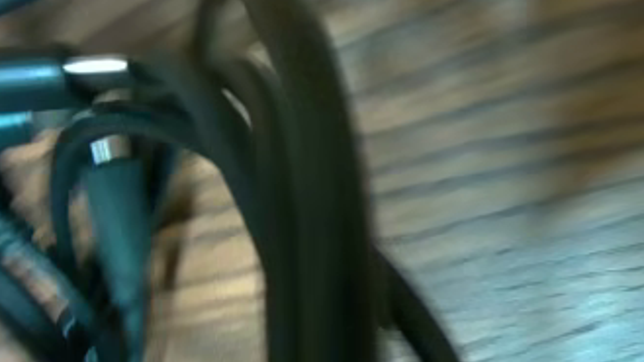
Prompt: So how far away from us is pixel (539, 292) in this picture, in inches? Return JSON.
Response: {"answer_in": 4.8}

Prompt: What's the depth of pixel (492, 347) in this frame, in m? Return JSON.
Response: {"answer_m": 0.131}

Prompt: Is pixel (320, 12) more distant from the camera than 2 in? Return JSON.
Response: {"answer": true}

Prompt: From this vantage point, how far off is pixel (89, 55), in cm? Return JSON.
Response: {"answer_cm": 13.1}

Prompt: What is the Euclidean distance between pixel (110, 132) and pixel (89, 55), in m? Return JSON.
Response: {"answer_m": 0.016}

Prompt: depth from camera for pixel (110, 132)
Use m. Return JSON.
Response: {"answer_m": 0.129}

